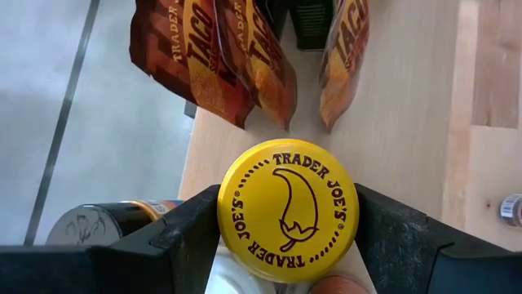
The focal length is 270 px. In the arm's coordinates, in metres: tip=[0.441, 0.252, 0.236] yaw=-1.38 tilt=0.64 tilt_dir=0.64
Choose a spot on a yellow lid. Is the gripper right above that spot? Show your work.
Yellow lid: at (289, 204)
Spot straight below the gripper: (287, 195)
Gap right in the picture ≈ 0.006 m
Gap up in the picture ≈ -0.004 m
Picture right, in the arm's axes = (cos(yaw), sin(yaw)) = (cos(-1.38), sin(-1.38)) = (0.190, -0.982)
Picture up, in the arm's axes = (-sin(yaw), cos(yaw)) = (0.982, 0.190)
Move = gap right * picture right + gap up * picture up = 0.006 * (0.190, -0.982) + (-0.004) * (0.982, 0.190) = (-0.003, -0.007) m
New position = tip + move = (0.441, 0.252) + (-0.003, -0.007) = (0.438, 0.245) m
Length of the move = sqrt((-0.003)^2 + (-0.007)^2) = 0.008 m
Lined up (within 0.02 m)? 0.008 < 0.02, so yes
